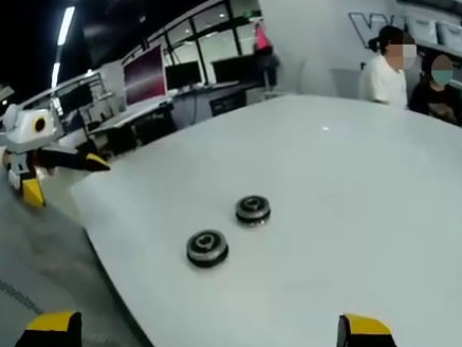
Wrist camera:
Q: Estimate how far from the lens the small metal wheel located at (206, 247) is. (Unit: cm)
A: 22.0
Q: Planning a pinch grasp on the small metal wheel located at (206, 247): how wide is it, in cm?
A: 4.1
